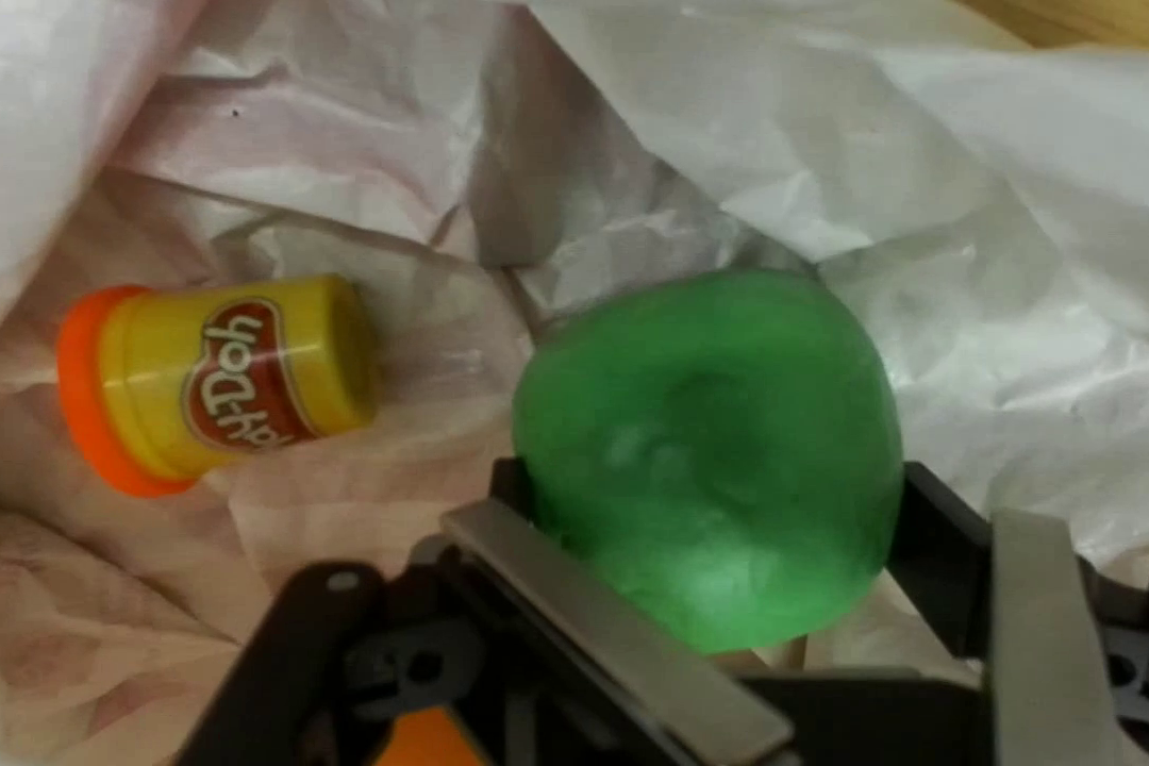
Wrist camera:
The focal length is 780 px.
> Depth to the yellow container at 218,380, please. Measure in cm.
17.0cm
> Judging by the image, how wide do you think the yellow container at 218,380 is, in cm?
4.1cm
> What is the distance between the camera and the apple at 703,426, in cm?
13.2cm
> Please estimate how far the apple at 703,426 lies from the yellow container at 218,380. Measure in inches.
4.2in
